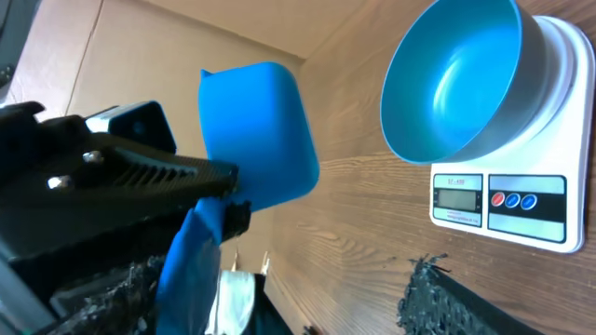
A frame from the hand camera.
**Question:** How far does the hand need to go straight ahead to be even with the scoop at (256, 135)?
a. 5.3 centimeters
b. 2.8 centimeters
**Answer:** a

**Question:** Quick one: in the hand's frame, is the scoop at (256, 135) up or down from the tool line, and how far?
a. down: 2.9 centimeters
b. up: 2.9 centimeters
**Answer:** b

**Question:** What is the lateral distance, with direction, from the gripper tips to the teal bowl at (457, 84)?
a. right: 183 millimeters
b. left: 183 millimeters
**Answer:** a

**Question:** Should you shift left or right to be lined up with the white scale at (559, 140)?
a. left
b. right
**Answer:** b

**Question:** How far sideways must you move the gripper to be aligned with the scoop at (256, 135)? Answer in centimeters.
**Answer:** Left: 1.7 centimeters.

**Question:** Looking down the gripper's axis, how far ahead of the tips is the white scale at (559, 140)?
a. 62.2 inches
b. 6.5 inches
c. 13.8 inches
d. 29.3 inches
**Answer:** b

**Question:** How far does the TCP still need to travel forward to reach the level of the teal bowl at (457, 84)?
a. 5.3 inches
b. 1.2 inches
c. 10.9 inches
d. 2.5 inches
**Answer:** c

